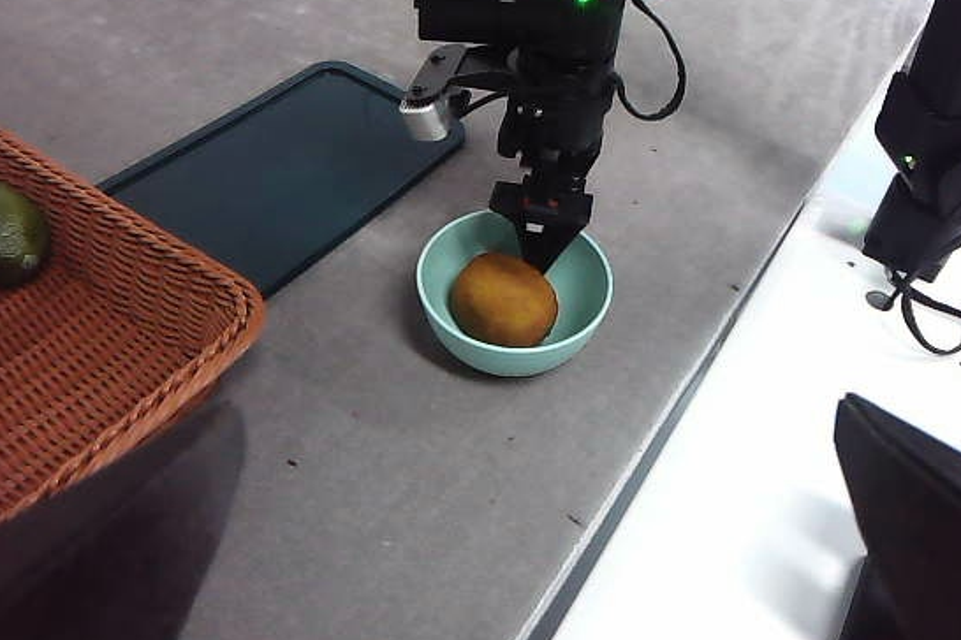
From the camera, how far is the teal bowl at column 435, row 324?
About 47.2 cm

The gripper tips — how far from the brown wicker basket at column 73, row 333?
About 44.9 cm

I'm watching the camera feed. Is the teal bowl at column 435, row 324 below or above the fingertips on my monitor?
Above

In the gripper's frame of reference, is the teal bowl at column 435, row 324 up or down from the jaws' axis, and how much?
14.8 cm down

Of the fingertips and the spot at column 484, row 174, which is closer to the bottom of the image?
The fingertips

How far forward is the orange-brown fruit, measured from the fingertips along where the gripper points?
About 33.5 cm

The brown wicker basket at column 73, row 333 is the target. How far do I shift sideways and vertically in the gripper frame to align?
27.8 cm to the left and 15.3 cm down

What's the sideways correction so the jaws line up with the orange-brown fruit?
2.4 cm to the left

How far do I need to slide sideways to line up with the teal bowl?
6.5 cm to the left

